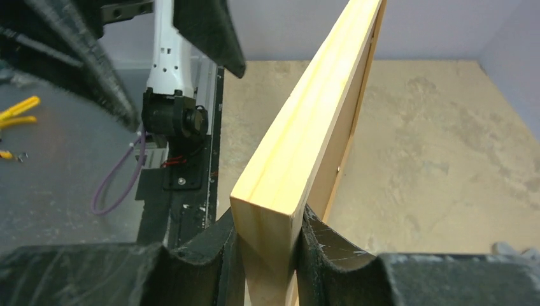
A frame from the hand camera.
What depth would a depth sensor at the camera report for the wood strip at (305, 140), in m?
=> That's 0.098 m.
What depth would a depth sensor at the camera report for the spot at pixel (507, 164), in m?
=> That's 0.568 m.
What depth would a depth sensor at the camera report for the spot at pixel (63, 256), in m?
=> That's 0.033 m.
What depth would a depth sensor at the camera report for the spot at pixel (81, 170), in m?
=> That's 0.524 m.
